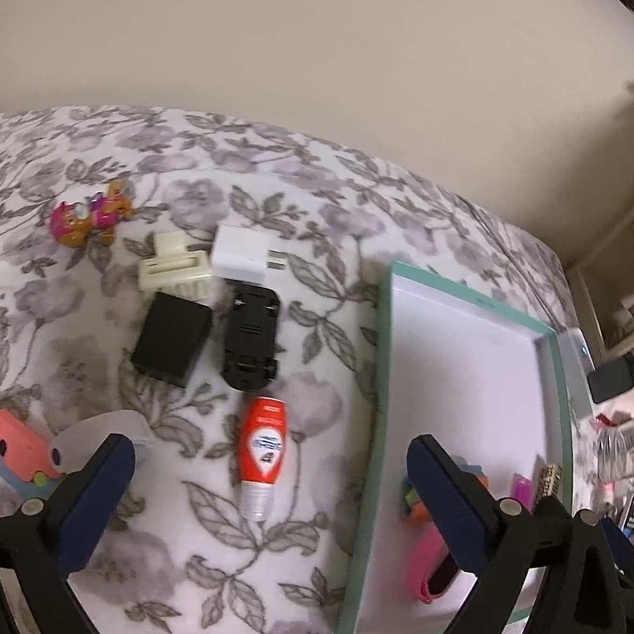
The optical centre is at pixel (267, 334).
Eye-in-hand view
What translation vector, in cm, points from the camera to the pink watch? Axes: x forward, y left, z up.
Answer: (16.9, -12.0, -16.1)
What are the camera-frame x, y, z coordinates of the orange bottle, in cm? The axes are x forward, y left, z up.
Answer: (18.8, 0.3, -5.5)
